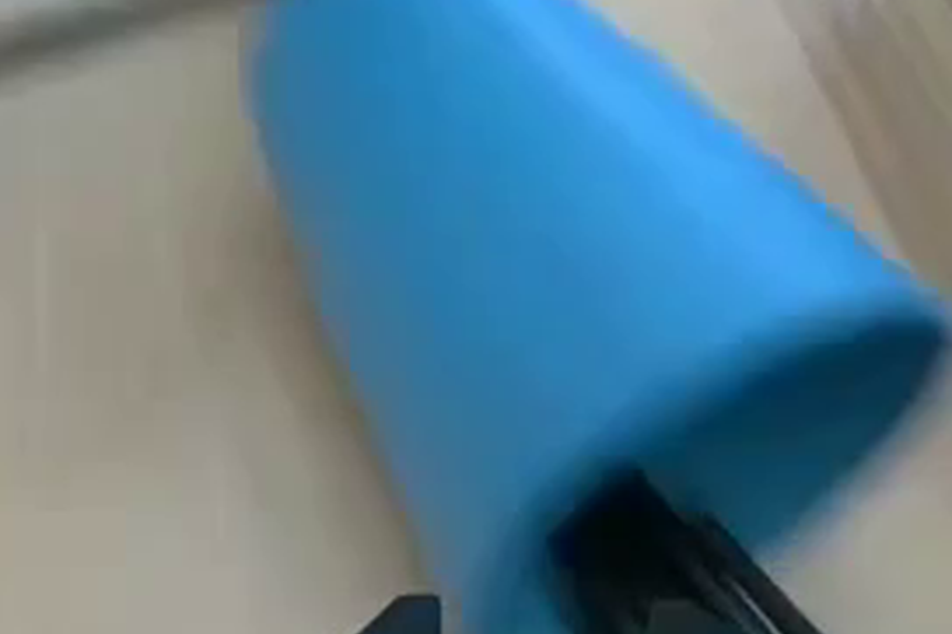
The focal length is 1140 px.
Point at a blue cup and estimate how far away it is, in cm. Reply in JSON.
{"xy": [607, 306], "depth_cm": 14.0}
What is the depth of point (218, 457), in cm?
21.2
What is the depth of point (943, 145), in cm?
27.0
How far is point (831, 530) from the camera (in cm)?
21.8
